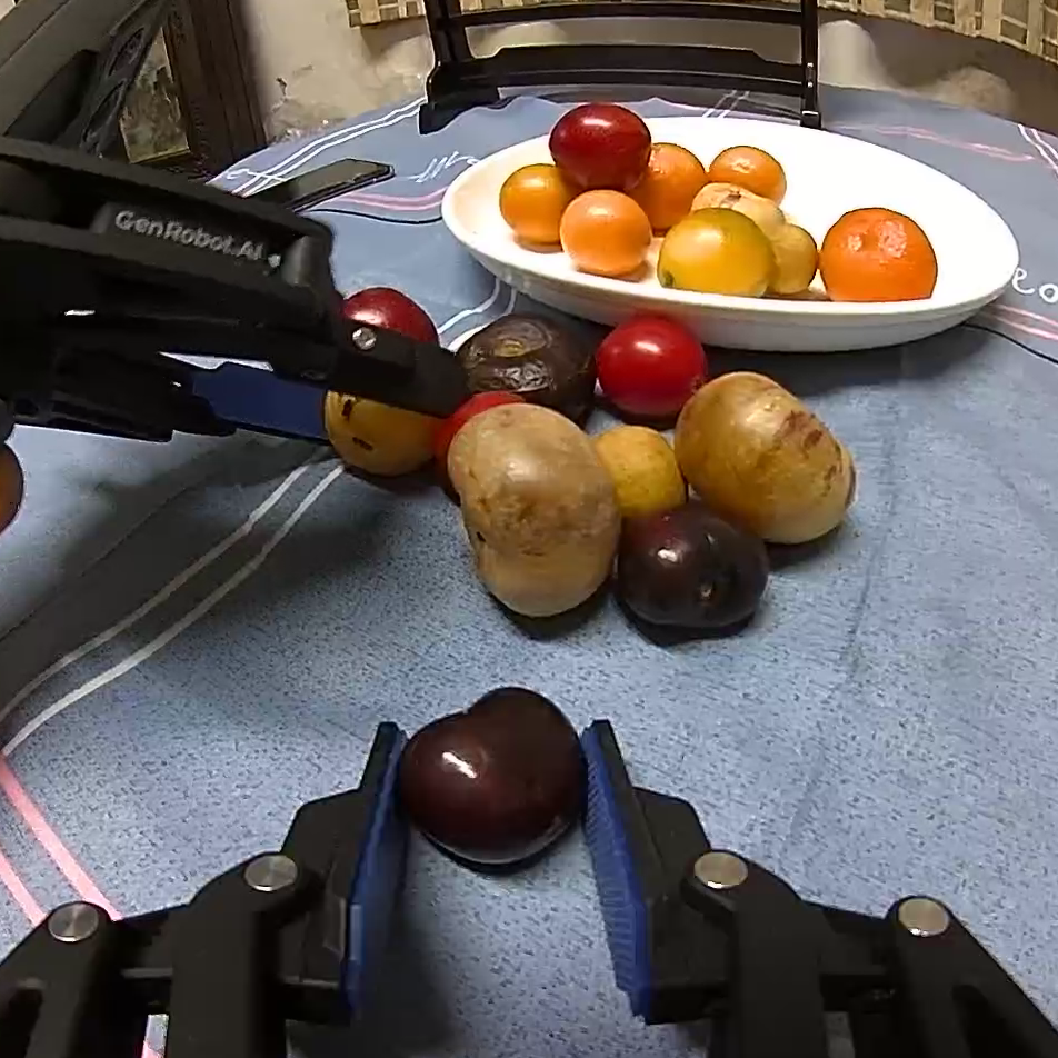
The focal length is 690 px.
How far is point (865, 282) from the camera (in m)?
0.192
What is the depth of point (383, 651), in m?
0.153
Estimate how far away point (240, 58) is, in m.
1.217
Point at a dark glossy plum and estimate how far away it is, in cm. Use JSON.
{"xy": [492, 790], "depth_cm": 10.0}
